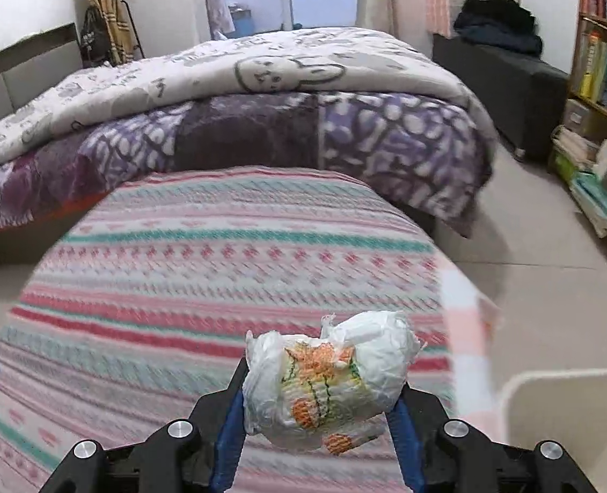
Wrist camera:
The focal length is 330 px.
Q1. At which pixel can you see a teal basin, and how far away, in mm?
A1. I don't see any teal basin in this image.

